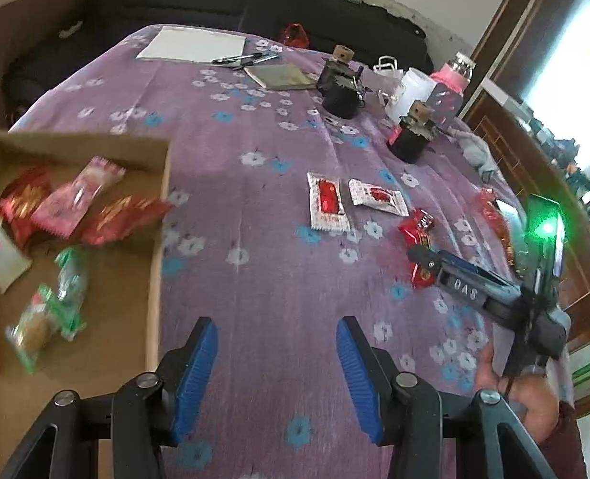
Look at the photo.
3D dist the surface at 476,365 to the surface at 118,22: 1749 mm.
point-to-point distance the surface at 318,298–the surface at 99,412: 197 mm.
the surface at 118,22 vs the surface at 143,222 depth delta: 771 mm.
the surface at 476,365 z distance from camera: 253 mm.
3D distance between the surface at 443,353 and the surface at 143,222: 289 mm.
nearer to lens (the surface at 99,412 / the surface at 443,353): The surface at 99,412.
the surface at 201,335 distance from viewpoint: 98 mm.
the surface at 318,298 z distance from camera: 242 mm.
